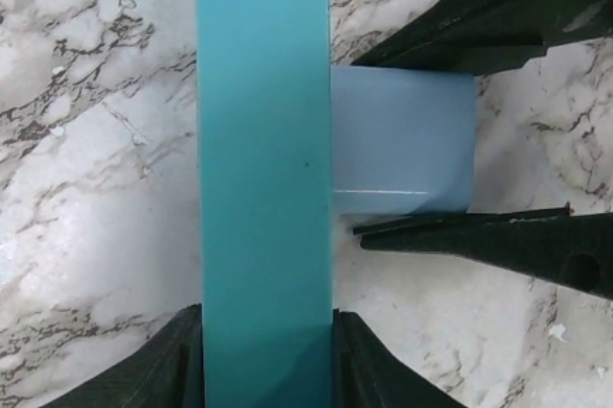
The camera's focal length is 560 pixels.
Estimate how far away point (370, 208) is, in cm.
15.5
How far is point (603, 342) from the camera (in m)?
0.22
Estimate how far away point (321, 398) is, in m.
0.13
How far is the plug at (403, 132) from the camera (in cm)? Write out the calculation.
Actual size ≈ 3.9 cm
Edge pixels: (403, 71), (403, 212)
Apparent size = 212 - 71 = 141 px
Depth = focal length * actual size / apparent size = 560 * 3.9 / 141 = 15.5 cm
